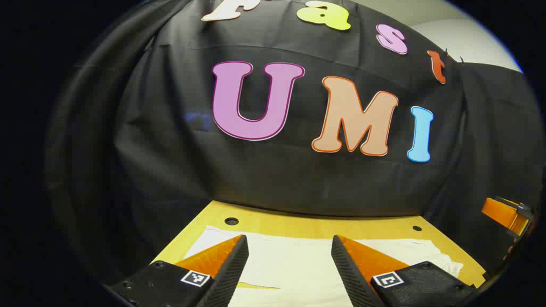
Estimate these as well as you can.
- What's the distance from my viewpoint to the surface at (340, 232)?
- 488 millimeters
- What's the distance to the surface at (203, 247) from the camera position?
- 352 millimeters
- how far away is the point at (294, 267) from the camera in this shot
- 317 millimeters
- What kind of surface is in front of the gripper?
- a yellowish, wood-like tabletop
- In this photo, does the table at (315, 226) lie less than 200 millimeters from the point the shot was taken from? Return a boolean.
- false
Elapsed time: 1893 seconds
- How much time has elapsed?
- 1893 seconds
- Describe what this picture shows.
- A wide-angle view past two black and orange gripper fingers shows a yellowish tabletop with something white on it, in front of a black cloth backdrop with colourful letters.
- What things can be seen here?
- gripper fingers, black cloth, colourful letters, table, white sheet
